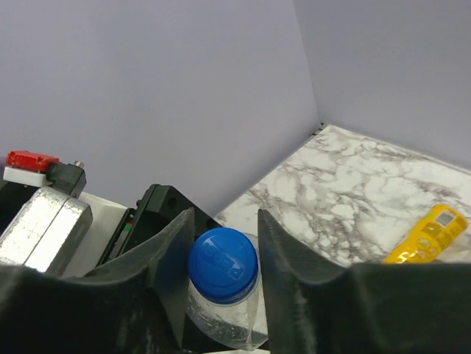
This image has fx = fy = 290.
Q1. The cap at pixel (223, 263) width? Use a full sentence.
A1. The true width of the cap at pixel (223, 263) is 2.8 centimetres.

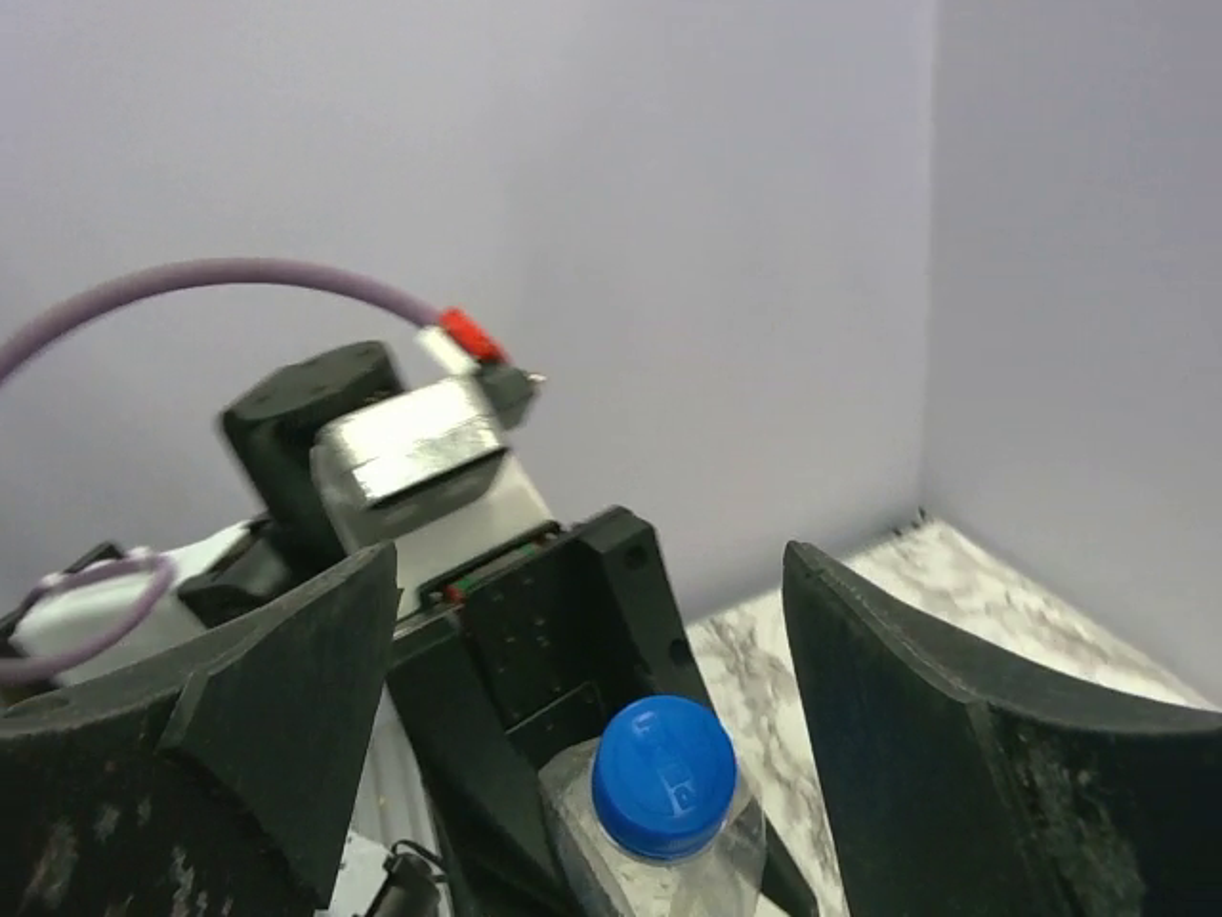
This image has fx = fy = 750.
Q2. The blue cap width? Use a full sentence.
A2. The true width of the blue cap is 2.8 centimetres.

